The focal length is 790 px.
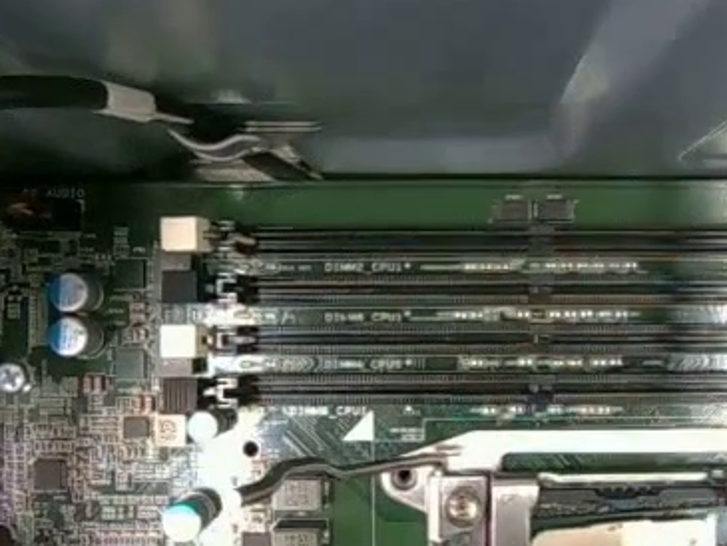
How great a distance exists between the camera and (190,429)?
162mm

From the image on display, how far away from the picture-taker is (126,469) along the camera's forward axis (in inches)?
6.79

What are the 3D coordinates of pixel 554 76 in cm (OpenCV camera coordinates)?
(2.8, -2.8, 11.4)

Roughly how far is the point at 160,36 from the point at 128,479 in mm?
102

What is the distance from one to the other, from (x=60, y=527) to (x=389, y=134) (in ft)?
0.36

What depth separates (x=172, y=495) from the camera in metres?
0.17

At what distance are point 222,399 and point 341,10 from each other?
86 mm

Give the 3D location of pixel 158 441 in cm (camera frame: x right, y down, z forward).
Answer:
(-4.3, 3.6, 17.1)

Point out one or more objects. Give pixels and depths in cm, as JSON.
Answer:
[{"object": "green circuit board", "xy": [16, 447], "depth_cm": 17.5}]

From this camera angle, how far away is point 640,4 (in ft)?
0.29

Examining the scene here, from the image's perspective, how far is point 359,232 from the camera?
0.556 ft

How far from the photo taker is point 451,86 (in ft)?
0.40

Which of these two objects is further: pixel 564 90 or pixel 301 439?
pixel 301 439

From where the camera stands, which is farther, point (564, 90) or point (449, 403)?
point (449, 403)

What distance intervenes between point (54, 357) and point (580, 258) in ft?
0.38

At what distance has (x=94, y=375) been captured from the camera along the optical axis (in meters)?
0.17

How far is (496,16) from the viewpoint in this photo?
0.314 feet

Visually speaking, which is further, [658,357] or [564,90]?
[658,357]
